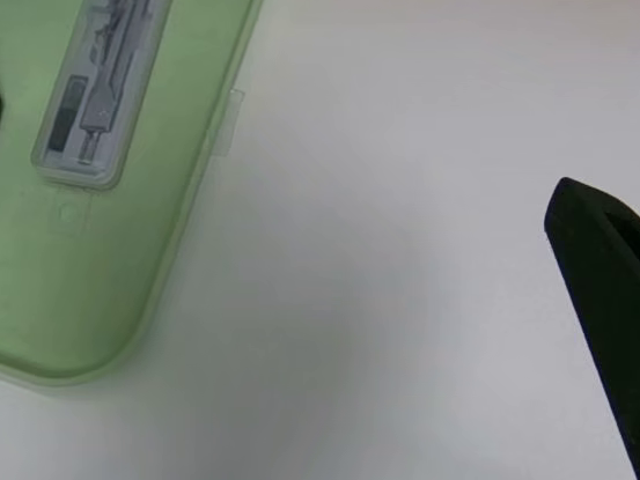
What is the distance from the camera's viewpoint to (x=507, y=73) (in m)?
0.315

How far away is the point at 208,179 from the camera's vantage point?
11.88 inches

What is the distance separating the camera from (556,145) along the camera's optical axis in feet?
1.000

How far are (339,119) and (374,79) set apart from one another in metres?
0.023

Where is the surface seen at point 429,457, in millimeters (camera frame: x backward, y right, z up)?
(-268, 36, -75)

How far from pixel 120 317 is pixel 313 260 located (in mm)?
77

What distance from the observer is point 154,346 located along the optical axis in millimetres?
280

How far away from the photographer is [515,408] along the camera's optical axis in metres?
0.273

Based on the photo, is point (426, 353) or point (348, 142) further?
point (348, 142)

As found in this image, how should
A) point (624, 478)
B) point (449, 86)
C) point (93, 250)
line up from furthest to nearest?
point (449, 86) > point (93, 250) > point (624, 478)

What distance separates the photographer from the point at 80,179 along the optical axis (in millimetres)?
290

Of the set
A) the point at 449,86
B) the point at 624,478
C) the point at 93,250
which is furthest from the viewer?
the point at 449,86

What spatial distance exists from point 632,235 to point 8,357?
23.8 centimetres

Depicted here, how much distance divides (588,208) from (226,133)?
0.213 meters

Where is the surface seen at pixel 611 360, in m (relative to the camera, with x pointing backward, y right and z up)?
(-0.106, 0.038, -0.016)

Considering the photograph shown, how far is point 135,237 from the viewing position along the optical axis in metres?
0.292

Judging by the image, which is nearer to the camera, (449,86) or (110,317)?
(110,317)

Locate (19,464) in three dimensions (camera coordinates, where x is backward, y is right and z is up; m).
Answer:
(-0.266, -0.112, -0.084)

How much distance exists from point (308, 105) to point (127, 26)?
8.4 centimetres

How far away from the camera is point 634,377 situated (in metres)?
0.100

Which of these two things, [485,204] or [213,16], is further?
[213,16]

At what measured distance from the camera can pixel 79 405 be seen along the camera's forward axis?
27.3 centimetres

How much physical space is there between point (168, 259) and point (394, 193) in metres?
0.091
